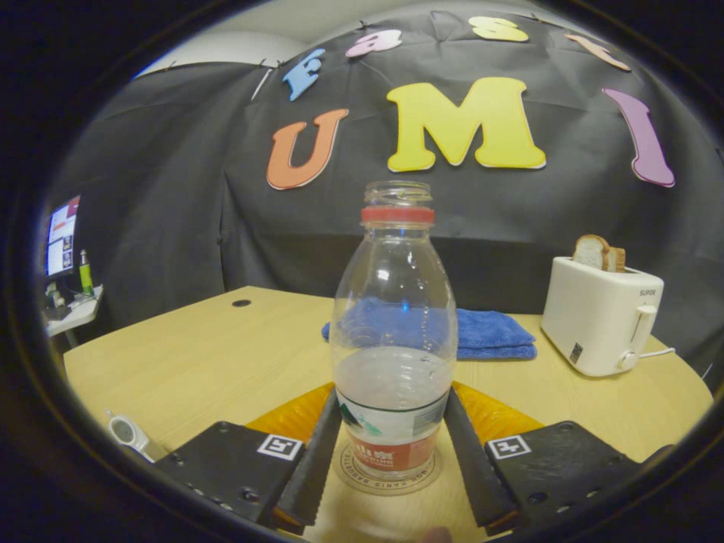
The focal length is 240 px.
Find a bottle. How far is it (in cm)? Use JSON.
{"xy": [395, 310], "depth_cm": 8.8}
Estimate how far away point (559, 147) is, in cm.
34.5
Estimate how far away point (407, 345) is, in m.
0.09
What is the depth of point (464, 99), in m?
0.41
